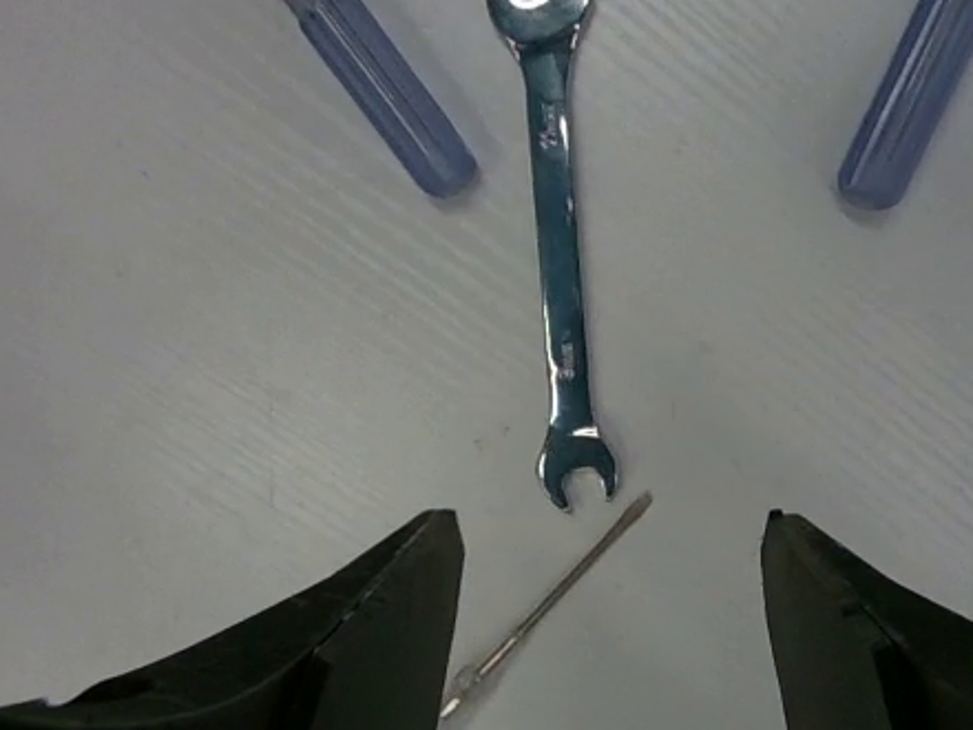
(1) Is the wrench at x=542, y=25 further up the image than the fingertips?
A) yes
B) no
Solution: A
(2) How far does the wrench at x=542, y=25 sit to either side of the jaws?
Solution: Left 0.6 in.
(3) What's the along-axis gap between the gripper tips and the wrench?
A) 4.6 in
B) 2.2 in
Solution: A
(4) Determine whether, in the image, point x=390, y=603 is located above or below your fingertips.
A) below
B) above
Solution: A
